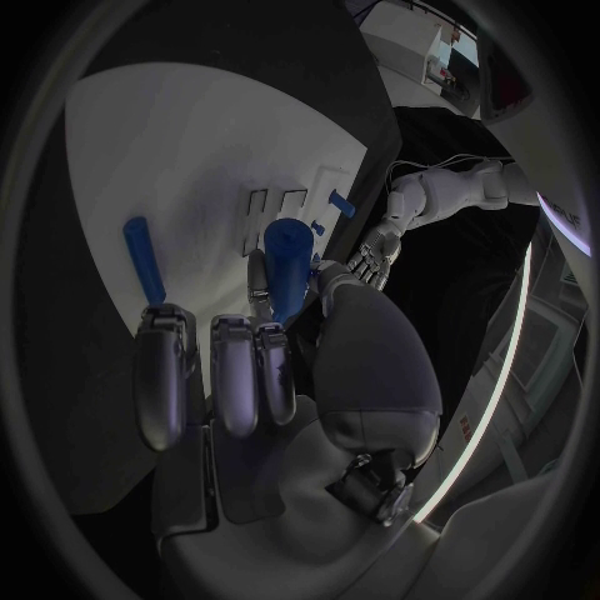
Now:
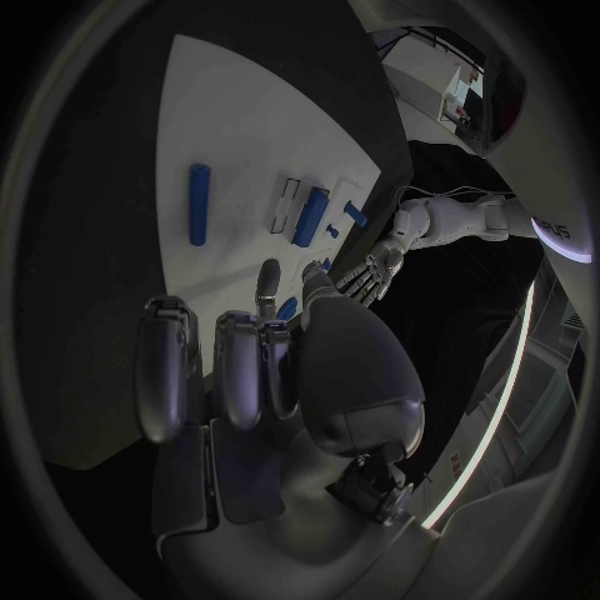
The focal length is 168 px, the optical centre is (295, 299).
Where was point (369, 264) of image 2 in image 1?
[364, 254]
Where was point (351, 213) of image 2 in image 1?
[337, 202]
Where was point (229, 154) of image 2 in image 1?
[168, 190]
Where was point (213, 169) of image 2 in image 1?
[151, 218]
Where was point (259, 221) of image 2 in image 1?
[226, 248]
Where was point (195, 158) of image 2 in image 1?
[127, 213]
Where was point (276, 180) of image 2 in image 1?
[238, 197]
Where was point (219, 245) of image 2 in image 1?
[185, 288]
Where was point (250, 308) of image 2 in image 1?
hidden
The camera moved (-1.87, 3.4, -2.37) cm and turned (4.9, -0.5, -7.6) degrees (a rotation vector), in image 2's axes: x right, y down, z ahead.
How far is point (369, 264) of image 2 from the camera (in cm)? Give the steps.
In image 1: (364, 254)
Lens distortion: too large to triangulate
Estimated depth ≈ 38.4 cm
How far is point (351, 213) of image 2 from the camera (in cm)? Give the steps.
In image 1: (337, 202)
Lens distortion: too large to triangulate
Estimated depth ≈ 27.5 cm
